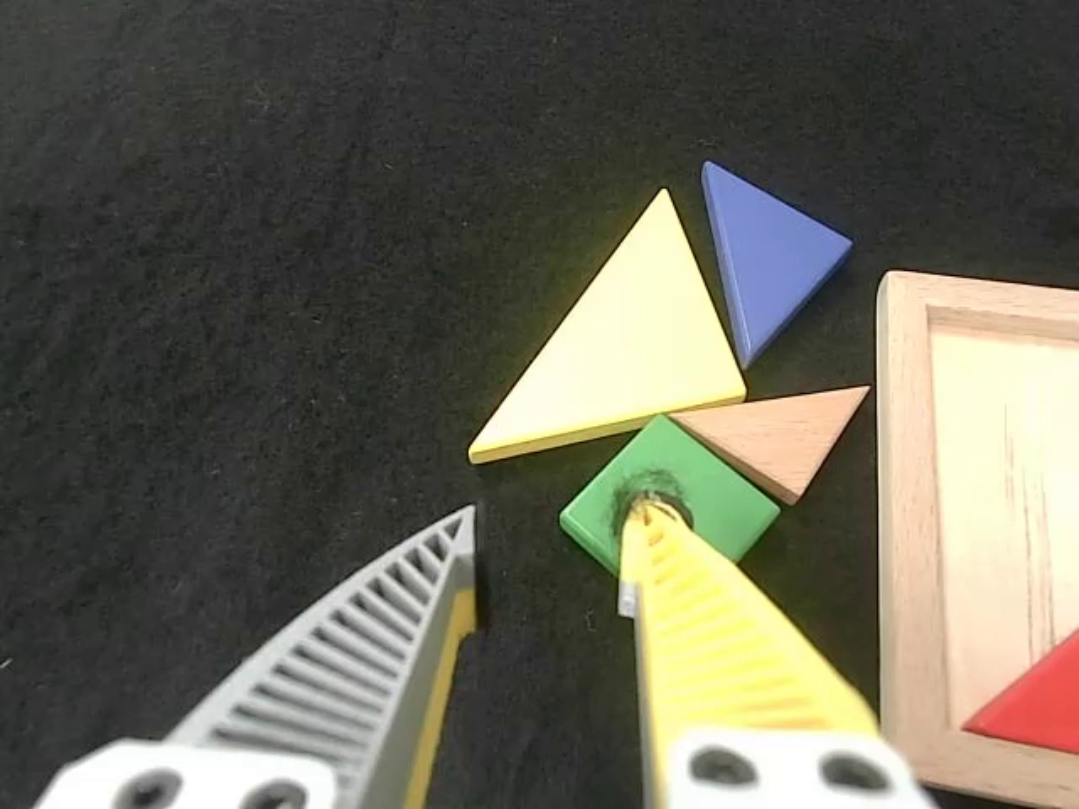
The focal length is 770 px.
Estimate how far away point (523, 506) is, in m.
0.179
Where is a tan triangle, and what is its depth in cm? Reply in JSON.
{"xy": [778, 442], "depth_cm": 17.7}
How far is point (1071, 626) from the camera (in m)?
0.160
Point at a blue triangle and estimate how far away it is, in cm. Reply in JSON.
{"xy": [778, 253], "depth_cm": 20.0}
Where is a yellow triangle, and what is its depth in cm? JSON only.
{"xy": [638, 349], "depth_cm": 18.8}
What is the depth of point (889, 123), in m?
0.228
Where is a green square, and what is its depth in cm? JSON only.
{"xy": [665, 459], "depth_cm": 17.2}
